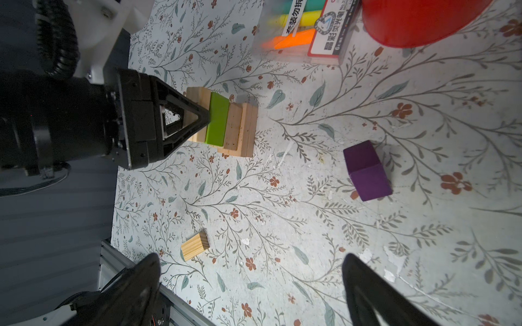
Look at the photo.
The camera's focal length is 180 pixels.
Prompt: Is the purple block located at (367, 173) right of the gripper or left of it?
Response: The answer is right.

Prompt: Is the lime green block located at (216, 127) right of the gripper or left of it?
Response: The answer is left.

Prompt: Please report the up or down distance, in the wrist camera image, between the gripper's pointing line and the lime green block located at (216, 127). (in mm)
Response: Approximately 17 millimetres up.

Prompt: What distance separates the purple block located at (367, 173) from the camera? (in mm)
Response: It's 178 millimetres away.

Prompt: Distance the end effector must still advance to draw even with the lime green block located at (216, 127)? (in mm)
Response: Something like 163 millimetres.

